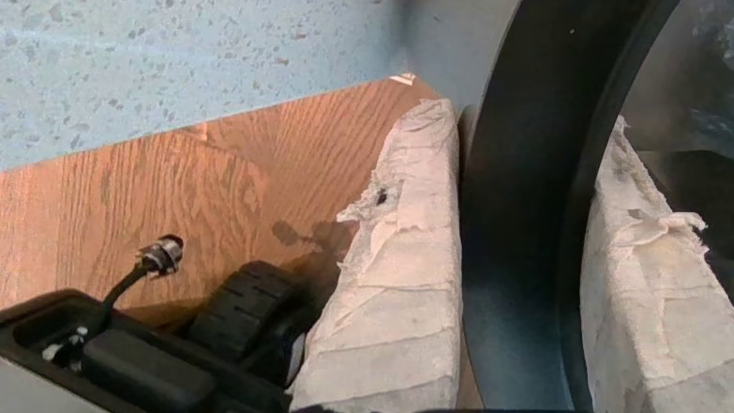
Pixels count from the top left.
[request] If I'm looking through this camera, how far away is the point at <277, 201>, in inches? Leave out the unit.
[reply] 25.0
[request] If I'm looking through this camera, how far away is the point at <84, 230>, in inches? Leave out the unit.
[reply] 30.1
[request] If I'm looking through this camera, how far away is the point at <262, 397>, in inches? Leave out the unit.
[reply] 18.8
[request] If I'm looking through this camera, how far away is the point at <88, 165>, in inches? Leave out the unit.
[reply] 28.8
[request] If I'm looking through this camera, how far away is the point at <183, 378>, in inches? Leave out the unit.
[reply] 18.0
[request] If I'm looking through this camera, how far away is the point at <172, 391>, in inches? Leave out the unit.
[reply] 17.6
